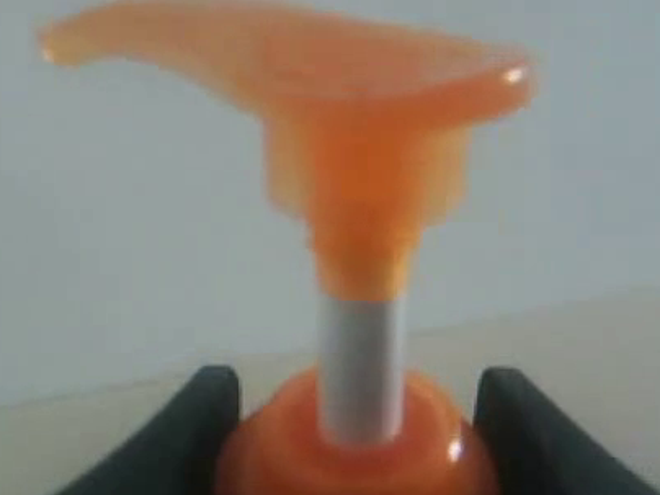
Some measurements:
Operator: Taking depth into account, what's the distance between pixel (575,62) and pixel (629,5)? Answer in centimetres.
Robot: Roughly 5.8 centimeters
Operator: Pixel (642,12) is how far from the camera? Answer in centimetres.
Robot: Roughly 63.0 centimeters
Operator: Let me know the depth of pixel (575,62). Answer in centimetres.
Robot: Roughly 63.3 centimeters
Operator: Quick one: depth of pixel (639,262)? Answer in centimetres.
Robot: Roughly 75.7 centimeters
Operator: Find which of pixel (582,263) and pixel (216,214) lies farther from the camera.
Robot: Pixel (582,263)
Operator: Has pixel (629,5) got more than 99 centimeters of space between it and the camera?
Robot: No
